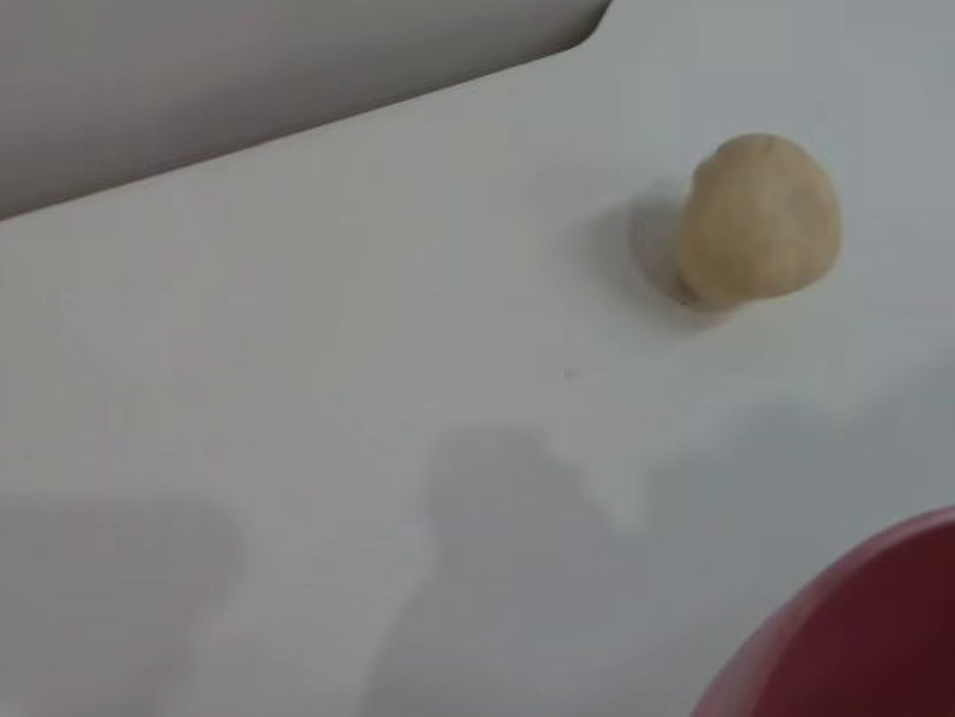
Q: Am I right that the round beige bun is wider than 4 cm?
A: yes
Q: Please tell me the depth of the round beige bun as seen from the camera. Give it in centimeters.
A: 37.1 cm
